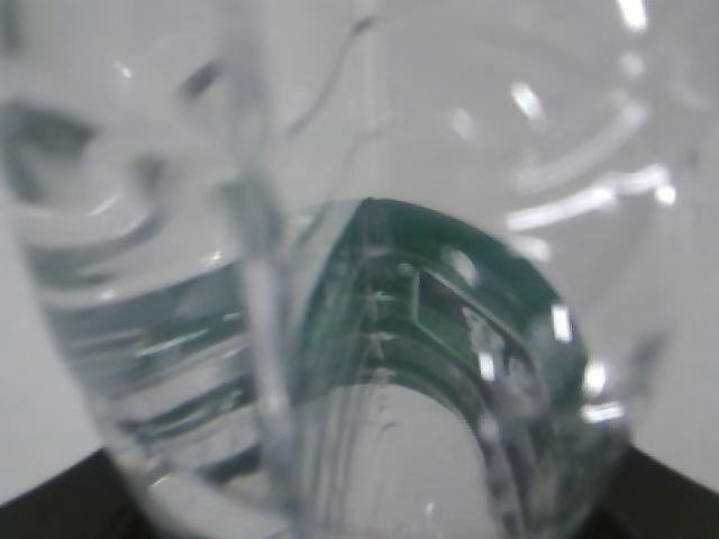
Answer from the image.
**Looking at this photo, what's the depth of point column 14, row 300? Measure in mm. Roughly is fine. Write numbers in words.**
three hundred twenty-seven millimetres

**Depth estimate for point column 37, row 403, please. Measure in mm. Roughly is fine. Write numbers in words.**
three hundred forty-nine millimetres

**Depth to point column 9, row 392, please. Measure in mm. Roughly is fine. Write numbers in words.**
three hundred twenty-five millimetres

